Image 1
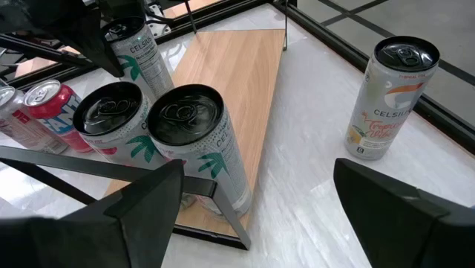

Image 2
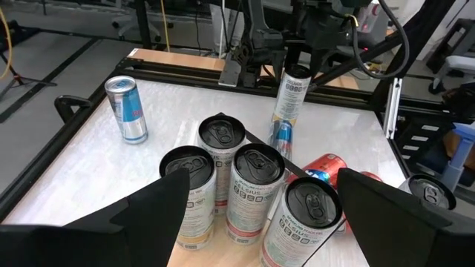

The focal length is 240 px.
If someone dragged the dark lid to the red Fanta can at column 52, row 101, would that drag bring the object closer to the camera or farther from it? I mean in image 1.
farther
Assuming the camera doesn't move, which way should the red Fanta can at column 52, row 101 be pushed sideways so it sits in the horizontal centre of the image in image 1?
right
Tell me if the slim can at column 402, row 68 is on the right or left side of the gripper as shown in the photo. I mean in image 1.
right
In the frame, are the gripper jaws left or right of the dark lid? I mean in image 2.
right
